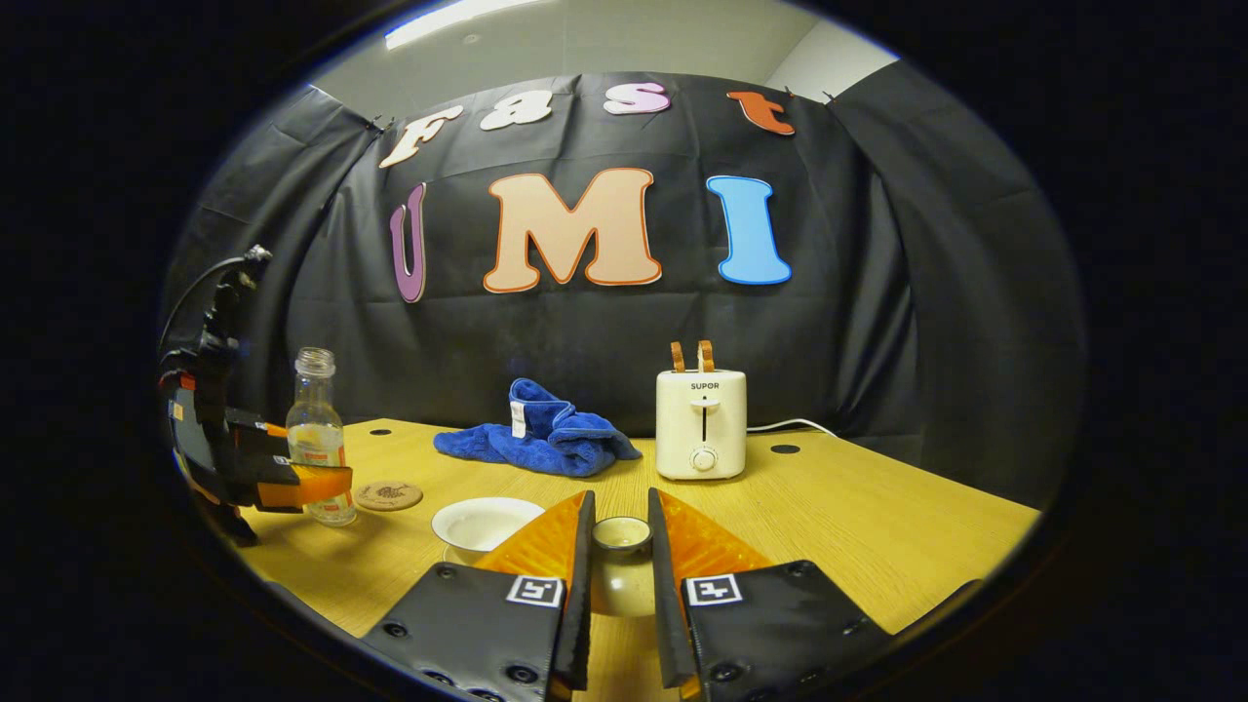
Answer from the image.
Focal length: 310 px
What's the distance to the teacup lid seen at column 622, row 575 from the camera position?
about 8.9 centimeters
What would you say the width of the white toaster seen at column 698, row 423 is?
about 12.2 centimeters
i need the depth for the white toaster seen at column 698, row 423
about 38.8 centimeters
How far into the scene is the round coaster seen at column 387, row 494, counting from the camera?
about 27.2 centimeters
